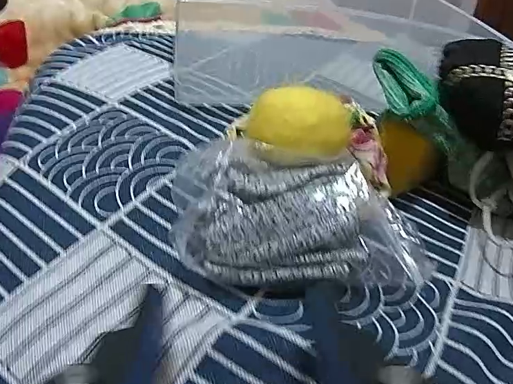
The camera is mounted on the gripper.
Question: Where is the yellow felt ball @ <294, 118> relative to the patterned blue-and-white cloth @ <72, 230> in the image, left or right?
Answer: Right

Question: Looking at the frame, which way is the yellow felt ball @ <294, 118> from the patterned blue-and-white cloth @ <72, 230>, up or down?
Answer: Up

